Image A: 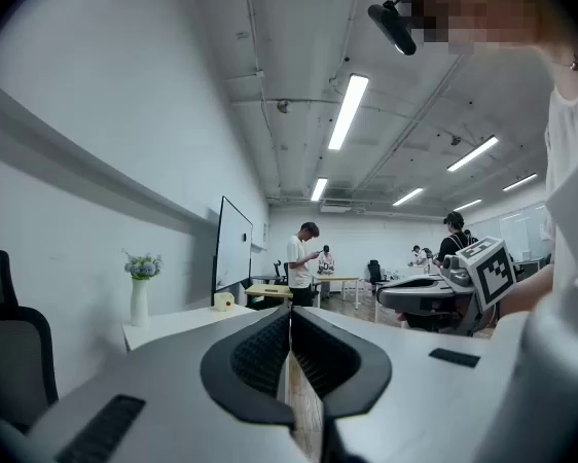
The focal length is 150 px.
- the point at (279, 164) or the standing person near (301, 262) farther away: point at (279, 164)
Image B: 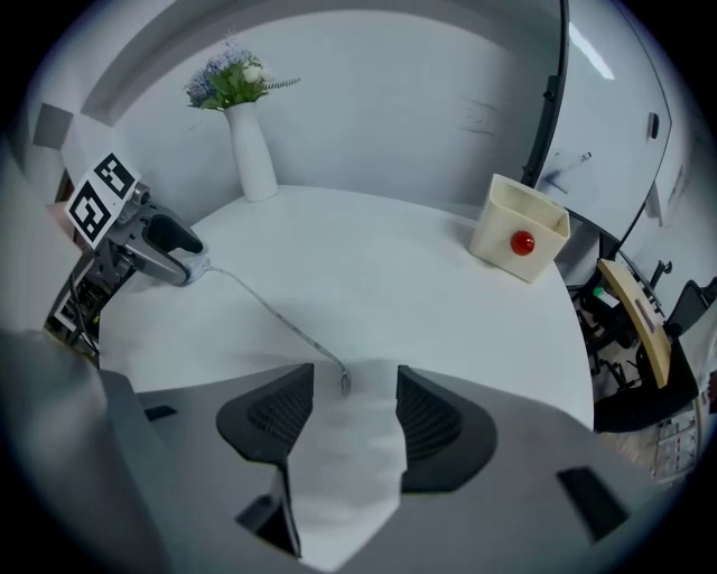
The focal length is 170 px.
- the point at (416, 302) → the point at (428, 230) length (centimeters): 16
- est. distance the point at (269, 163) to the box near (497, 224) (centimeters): 51
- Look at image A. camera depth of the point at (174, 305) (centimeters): 110
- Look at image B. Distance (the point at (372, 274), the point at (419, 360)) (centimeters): 11
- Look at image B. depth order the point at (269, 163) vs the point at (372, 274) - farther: point at (269, 163)
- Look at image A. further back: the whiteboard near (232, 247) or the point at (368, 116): point at (368, 116)
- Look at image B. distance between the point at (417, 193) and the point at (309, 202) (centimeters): 49
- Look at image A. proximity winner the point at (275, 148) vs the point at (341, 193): point at (275, 148)
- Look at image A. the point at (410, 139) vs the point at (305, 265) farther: point at (410, 139)
